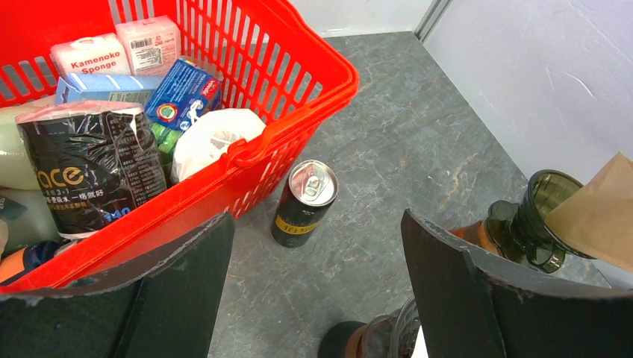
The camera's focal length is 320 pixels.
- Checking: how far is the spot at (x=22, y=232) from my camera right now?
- 12.3 in.
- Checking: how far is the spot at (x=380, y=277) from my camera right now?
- 18.5 in.
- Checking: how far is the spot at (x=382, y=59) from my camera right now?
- 28.6 in.
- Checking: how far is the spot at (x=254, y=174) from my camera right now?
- 12.3 in.
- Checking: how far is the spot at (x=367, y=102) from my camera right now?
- 25.2 in.
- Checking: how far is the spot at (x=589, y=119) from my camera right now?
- 23.6 in.
